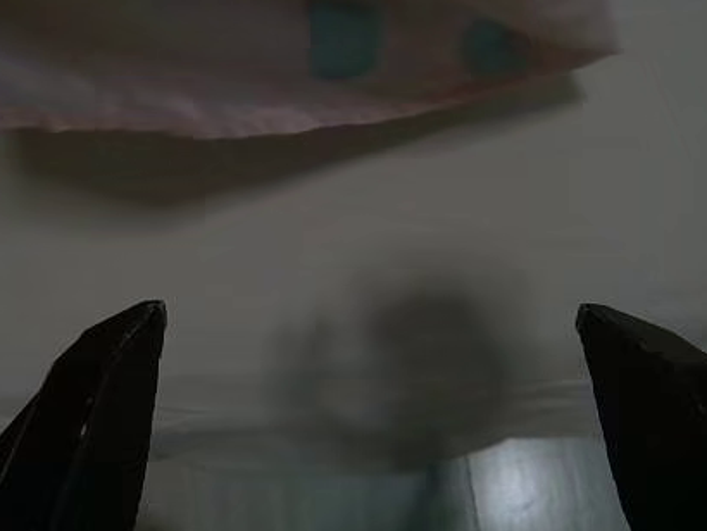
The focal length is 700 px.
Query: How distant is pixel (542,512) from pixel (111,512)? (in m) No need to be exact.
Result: Approx. 0.64 metres
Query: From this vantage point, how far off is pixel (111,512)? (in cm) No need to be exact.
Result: Approx. 8 centimetres
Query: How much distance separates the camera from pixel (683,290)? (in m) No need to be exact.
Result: Approx. 0.30 metres
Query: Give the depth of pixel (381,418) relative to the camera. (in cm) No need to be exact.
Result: Approx. 36 centimetres
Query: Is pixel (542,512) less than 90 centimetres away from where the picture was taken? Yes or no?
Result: Yes
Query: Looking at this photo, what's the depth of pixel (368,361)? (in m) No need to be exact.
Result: Approx. 0.31 metres
